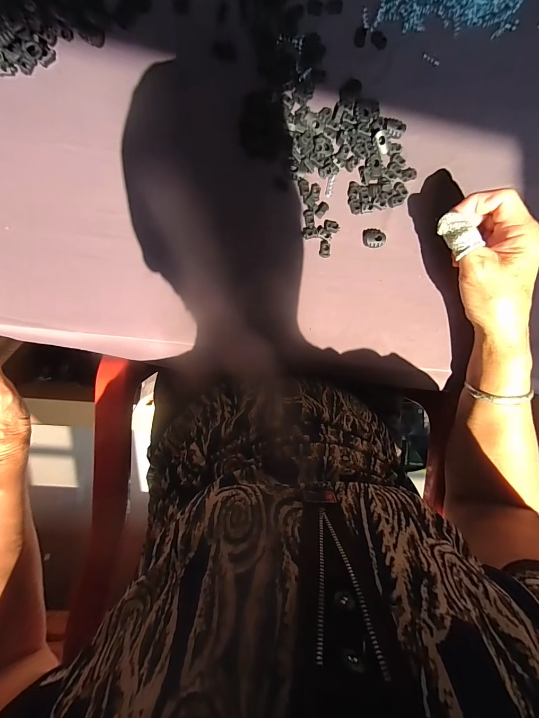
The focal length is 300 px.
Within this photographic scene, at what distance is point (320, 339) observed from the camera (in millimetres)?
332

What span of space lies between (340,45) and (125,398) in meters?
0.439

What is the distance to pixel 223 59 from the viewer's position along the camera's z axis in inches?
11.70

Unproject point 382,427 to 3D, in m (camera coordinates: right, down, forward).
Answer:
(0.145, 0.087, 0.386)

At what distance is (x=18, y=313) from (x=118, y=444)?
0.169m

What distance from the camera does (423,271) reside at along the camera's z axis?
343 millimetres

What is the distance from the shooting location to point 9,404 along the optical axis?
0.292 metres

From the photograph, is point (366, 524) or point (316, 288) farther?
point (316, 288)

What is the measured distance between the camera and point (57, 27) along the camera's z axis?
276 millimetres

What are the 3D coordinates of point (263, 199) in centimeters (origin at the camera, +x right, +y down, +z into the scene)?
(-0.6, -17.1, 32.4)

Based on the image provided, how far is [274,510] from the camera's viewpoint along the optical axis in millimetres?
225

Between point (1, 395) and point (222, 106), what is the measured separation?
35.1 cm

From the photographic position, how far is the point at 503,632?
0.172 metres

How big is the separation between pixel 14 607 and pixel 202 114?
510mm

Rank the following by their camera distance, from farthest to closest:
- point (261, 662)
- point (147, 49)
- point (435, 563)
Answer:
point (147, 49)
point (435, 563)
point (261, 662)

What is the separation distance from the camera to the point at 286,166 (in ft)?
1.025

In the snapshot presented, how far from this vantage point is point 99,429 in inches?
13.09

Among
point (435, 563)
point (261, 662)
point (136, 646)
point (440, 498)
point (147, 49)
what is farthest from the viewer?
point (440, 498)

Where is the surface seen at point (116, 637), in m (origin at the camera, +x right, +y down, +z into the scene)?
(-0.095, 0.173, 0.188)

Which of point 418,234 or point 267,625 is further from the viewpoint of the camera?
point 418,234

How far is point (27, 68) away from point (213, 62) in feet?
0.561

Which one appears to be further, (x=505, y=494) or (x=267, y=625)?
(x=505, y=494)

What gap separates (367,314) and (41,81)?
1.288 feet
